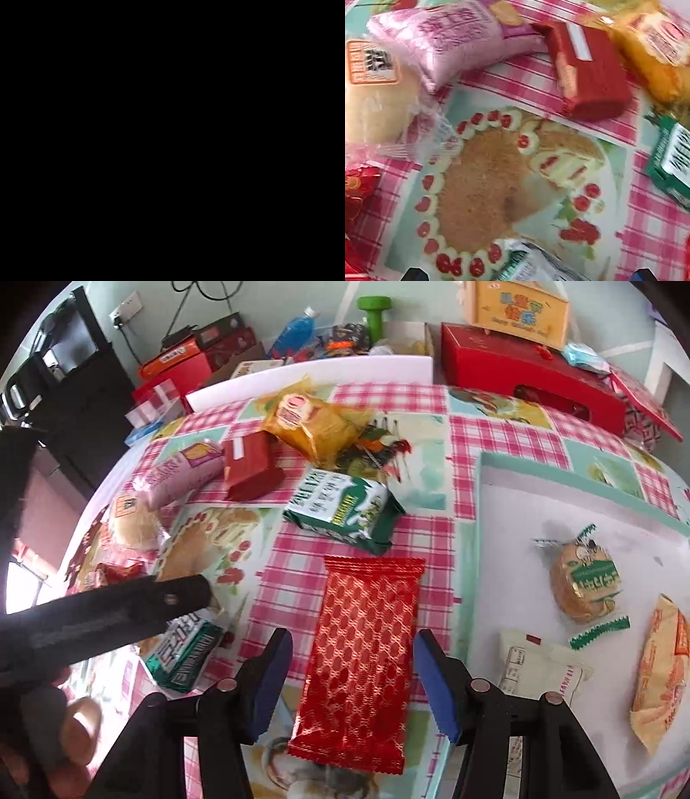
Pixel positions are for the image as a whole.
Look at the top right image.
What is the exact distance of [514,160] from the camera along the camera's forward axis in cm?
16.3

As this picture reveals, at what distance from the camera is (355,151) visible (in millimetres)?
114

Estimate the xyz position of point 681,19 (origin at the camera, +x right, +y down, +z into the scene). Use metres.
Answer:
(0.174, -0.141, 0.260)

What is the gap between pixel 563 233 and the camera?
14.7cm

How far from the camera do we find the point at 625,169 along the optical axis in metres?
0.172

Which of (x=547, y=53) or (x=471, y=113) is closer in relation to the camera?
(x=471, y=113)

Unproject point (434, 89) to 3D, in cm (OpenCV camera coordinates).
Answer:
(-4.1, -2.6, 13.8)

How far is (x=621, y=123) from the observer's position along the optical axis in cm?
18.9

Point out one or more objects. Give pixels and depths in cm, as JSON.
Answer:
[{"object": "pink pack", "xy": [454, 35], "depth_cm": 14.1}, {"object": "wrapped bun", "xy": [364, 102], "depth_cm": 11.4}]

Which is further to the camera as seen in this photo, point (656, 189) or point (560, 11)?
point (560, 11)

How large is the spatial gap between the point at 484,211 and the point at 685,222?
0.132 metres

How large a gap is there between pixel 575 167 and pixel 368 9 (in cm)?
20.6

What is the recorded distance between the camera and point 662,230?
15.8 centimetres

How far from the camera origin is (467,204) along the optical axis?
0.146 m

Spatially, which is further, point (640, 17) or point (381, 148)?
point (640, 17)

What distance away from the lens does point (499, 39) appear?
0.533 ft

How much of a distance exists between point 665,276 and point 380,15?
22.6 centimetres

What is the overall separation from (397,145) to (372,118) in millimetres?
20
